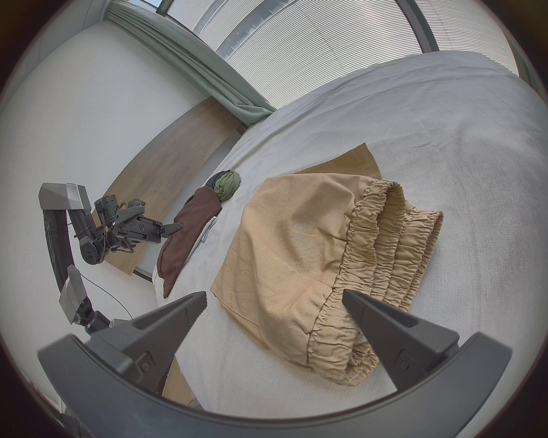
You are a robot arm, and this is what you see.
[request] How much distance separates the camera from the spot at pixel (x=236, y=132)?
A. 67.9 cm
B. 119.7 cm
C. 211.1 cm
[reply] B.
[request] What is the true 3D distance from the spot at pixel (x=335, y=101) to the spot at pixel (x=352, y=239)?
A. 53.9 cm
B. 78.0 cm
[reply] A.
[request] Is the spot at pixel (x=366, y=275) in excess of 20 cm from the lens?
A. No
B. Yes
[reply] A.
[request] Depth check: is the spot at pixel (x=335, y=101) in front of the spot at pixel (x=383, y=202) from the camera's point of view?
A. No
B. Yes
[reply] A.
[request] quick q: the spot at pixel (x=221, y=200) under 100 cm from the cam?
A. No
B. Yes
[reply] B.
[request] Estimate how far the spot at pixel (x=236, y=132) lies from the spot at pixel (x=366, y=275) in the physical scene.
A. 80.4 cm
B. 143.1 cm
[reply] B.
